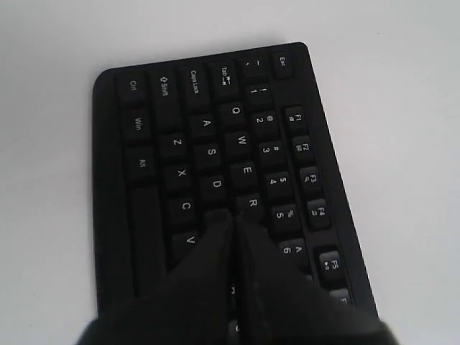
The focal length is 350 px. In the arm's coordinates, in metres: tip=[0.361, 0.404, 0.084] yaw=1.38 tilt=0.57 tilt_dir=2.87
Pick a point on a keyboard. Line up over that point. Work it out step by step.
Keyboard: at (197, 136)
Spot straight below the gripper: (220, 248)
Gap right in the image ~ -0.015 m
Gap up in the image ~ 0.064 m
Image right, in the arm's axes = (cos(yaw), sin(yaw)) = (cos(1.38), sin(1.38)) = (0.190, 0.982)
Image up, in the arm's axes = (-sin(yaw), cos(yaw)) = (-0.982, 0.190)
Move = gap right * image right + gap up * image up = -0.015 * (0.190, 0.982) + 0.064 * (-0.982, 0.190) = (-0.066, -0.003) m
New position = tip + move = (0.361, 0.404) + (-0.066, -0.003) = (0.295, 0.401) m
Distance to move = sqrt((-0.066)**2 + (-0.003)**2) = 0.066 m
Already lined up (within 0.02 m)? 0.066 >= 0.02, so no
